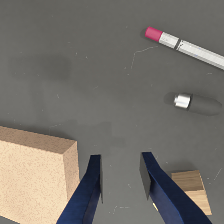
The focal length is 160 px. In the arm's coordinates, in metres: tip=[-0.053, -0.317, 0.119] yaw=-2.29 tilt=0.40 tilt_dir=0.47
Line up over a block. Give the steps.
Block: at (193, 188)
Going straight down, the gripper lands at: (137, 124)
Error right in the image ≈ 0.060 m
Error up in the image ≈ -0.052 m
Image right, in the arm's axes = (cos(yaw), sin(yaw)) = (cos(-2.29), sin(-2.29)) = (-0.659, -0.752)
Image up, in the arm's axes = (-sin(yaw), cos(yaw)) = (0.752, -0.659)
Move = error right × image right + error up × image up = 0.060 × (-0.659, -0.752) + (-0.052) × (0.752, -0.659) = (-0.079, -0.011) m
Goal = tip + move = (-0.053, -0.317) + (-0.079, -0.011) = (-0.132, -0.328) m
Distance to move = √((-0.079)² + (-0.011)²) = 0.080 m
Lined up before the move (within 0.02 m)? 0.080 ≥ 0.02, so no
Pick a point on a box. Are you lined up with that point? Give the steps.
Box: at (36, 175)
Going straight down, the gripper lands at: (137, 124)
Error right in the image ≈ -0.131 m
Error up in the image ≈ -0.076 m
Image right, in the arm's axes = (cos(yaw), sin(yaw)) = (cos(-2.29), sin(-2.29)) = (-0.659, -0.752)
Image up, in the arm's axes = (-sin(yaw), cos(yaw)) = (0.752, -0.659)
Move = error right × image right + error up × image up = -0.131 × (-0.659, -0.752) + (-0.076) × (0.752, -0.659) = (0.029, 0.149) m
Goal = tip + move = (-0.053, -0.317) + (0.029, 0.149) = (-0.024, -0.168) m
Distance to move = √(0.029² + 0.149²) = 0.152 m
Lined up (within 0.02 m)? 0.152 ≥ 0.02, so no
